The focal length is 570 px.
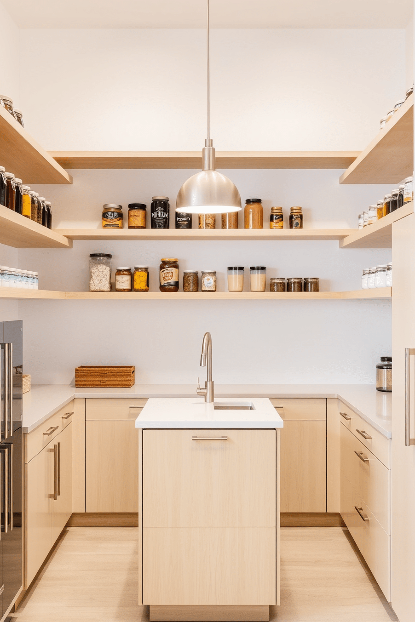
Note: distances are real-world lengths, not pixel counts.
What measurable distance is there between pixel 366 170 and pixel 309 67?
35.7 inches

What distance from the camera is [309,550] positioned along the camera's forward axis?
3207mm

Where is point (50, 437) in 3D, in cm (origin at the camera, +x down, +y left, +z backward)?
(64, 79, -290)

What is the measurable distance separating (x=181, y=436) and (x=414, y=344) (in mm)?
988

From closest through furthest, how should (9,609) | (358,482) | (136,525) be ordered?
(9,609) < (358,482) < (136,525)

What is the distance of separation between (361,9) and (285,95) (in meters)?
0.68

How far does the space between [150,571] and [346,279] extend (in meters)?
2.32

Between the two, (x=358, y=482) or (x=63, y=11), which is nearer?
(x=358, y=482)

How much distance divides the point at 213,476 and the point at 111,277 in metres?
1.89

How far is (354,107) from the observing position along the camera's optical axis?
3.85 meters

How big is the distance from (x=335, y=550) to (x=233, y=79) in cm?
301

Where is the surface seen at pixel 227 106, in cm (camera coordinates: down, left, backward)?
(-138, -13, -386)

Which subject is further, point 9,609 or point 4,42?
point 4,42

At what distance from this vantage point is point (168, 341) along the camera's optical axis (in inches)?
154

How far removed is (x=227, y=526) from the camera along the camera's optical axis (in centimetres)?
237

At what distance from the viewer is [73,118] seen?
3848mm

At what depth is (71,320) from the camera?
3910 millimetres

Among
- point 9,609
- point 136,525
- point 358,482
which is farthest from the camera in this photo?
point 136,525

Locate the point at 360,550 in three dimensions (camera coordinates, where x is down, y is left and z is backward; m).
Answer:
(1.24, -0.79, -2.98)

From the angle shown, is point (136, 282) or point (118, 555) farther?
point (136, 282)

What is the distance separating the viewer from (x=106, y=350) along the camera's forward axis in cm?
392

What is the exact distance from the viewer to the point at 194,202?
7.88ft

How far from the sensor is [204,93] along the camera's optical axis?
384 cm
